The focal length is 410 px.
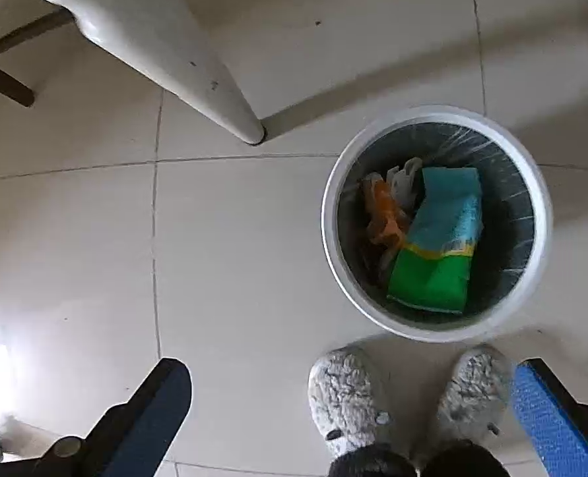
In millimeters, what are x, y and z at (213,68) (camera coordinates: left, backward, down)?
(82, -362, -163)

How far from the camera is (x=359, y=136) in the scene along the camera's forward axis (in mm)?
387

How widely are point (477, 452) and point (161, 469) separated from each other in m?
0.596

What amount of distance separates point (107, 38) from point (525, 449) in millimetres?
866

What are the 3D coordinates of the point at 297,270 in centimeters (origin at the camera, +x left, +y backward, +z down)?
(-0.5, -65.4, 5.2)

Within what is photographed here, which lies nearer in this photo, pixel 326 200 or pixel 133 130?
pixel 326 200

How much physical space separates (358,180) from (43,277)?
0.672 meters

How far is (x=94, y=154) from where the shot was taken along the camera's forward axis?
70.6cm

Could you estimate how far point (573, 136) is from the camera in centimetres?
59.3

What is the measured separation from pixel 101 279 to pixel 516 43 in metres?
0.893

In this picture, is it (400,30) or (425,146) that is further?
(400,30)

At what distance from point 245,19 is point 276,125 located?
0.226m

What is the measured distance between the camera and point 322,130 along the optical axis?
650 millimetres

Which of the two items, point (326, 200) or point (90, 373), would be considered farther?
point (90, 373)

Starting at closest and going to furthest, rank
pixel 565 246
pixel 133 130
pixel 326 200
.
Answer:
pixel 326 200, pixel 565 246, pixel 133 130

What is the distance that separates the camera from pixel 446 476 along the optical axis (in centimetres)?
46.7

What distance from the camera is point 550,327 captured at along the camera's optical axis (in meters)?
0.600

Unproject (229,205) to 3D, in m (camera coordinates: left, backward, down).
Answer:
(0.109, -0.669, -0.054)

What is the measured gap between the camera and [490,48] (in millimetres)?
612

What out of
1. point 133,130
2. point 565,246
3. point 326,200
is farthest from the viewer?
point 133,130

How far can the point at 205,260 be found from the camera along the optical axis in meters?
0.674

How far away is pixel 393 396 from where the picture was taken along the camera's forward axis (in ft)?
2.079

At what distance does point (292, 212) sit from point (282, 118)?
16.0 centimetres
